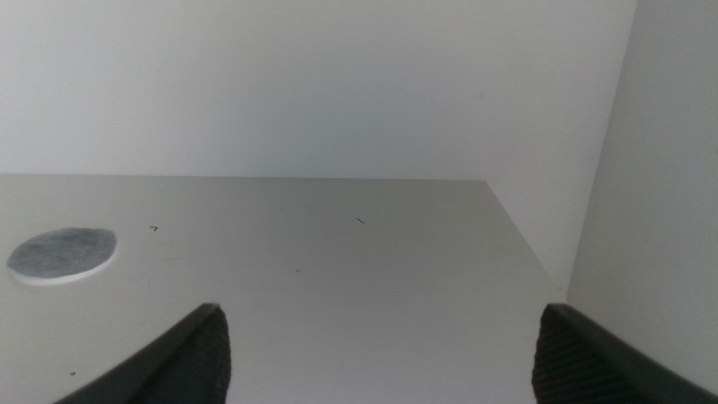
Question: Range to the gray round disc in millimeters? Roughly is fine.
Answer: Close to 476mm.

